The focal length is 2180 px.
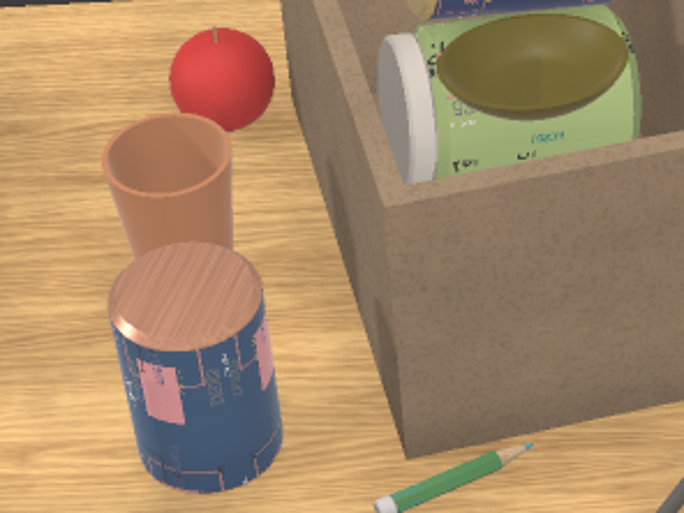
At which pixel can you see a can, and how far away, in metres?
[197, 366], 1.022 metres

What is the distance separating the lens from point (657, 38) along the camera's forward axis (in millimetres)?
1185

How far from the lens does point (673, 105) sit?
46.38 inches

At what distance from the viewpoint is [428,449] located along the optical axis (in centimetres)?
109.3

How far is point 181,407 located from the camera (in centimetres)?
104.1

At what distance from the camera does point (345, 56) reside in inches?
41.82

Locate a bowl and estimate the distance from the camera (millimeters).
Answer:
[532, 65], 1123 millimeters

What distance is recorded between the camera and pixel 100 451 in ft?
3.659

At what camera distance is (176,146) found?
1164mm
